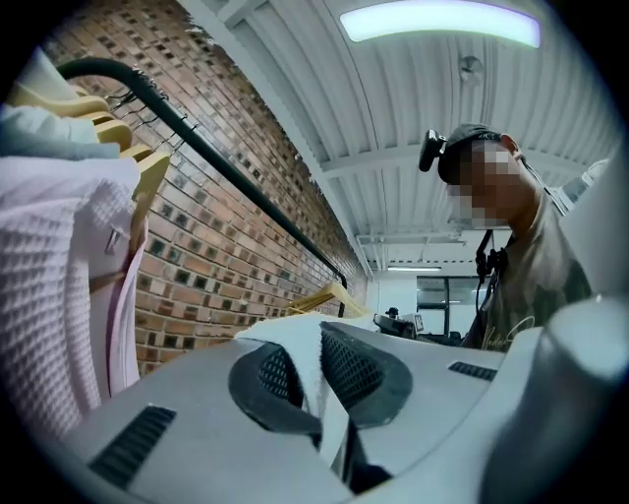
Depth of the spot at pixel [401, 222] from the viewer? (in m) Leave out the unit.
2.36
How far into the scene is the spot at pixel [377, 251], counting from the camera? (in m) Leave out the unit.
3.06
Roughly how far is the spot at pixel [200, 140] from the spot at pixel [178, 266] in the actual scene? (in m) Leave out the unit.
0.47
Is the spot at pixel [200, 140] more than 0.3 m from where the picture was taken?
No.
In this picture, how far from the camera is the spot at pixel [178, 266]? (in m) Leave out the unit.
0.42
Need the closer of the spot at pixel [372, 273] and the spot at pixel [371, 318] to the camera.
spot at pixel [371, 318]
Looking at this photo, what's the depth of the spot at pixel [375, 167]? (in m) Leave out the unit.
1.35
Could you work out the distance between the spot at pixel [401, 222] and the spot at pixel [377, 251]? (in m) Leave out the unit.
0.88
